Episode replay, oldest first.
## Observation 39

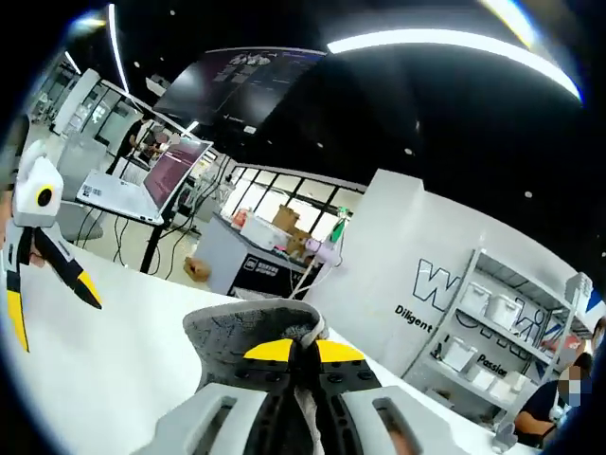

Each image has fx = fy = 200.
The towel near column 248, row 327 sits 0.14m from the camera.
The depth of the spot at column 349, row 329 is 2.43m.
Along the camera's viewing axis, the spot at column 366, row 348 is 2.26m out.
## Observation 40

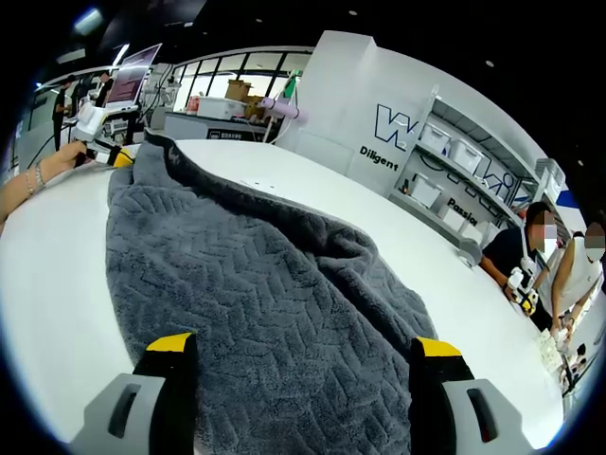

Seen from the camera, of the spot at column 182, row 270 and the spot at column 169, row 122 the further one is the spot at column 169, row 122.
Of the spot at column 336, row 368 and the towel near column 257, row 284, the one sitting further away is the towel near column 257, row 284.
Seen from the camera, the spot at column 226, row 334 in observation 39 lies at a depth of 0.14m.
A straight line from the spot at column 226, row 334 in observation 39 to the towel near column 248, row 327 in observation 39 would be 0.02m long.
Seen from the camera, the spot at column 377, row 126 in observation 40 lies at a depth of 2.03m.
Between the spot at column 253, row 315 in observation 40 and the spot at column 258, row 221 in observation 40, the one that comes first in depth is the spot at column 253, row 315 in observation 40.
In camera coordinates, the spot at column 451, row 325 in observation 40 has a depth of 0.24m.
